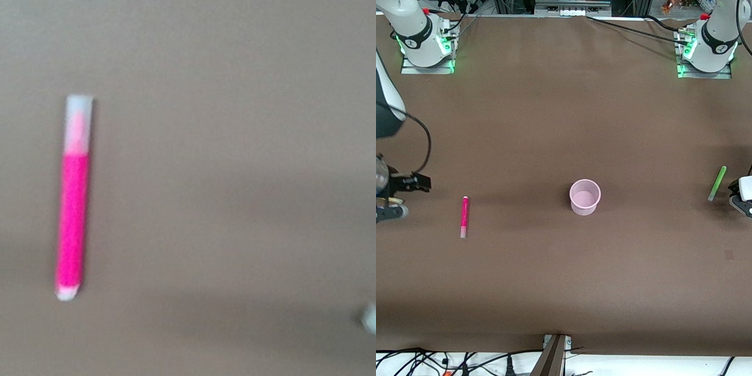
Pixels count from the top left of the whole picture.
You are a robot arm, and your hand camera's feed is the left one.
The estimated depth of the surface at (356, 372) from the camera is 363 millimetres.
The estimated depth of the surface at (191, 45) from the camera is 327 millimetres.
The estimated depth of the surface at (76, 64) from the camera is 332 millimetres.
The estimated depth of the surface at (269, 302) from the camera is 356 millimetres.
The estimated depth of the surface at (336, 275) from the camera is 350 millimetres.
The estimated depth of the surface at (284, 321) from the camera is 358 millimetres.
